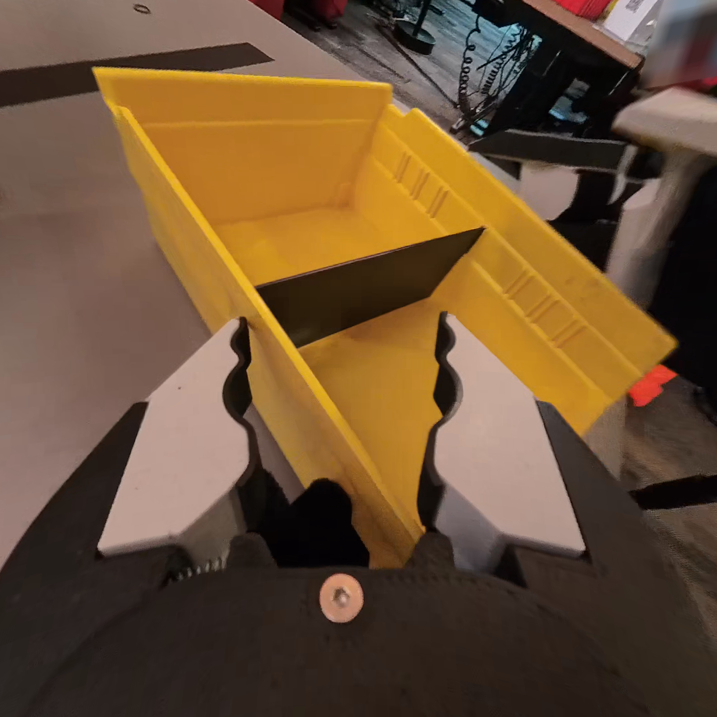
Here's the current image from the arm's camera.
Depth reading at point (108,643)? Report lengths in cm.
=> 4.4 cm
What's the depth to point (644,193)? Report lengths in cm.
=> 21.3 cm
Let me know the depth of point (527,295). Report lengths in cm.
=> 25.3 cm
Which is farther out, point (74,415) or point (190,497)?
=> Point (74,415)
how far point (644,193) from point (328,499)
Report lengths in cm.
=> 24.6 cm
